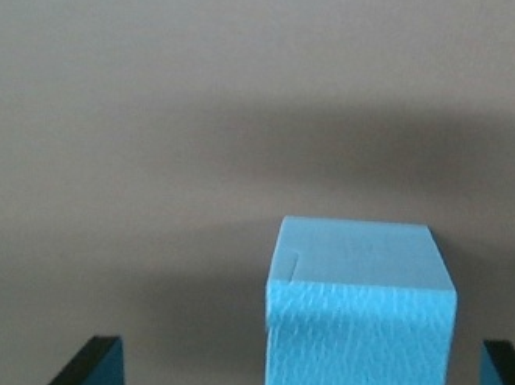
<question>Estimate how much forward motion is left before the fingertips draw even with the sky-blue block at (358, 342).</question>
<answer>1.7 cm</answer>
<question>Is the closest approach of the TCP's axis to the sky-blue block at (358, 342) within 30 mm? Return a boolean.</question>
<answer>true</answer>
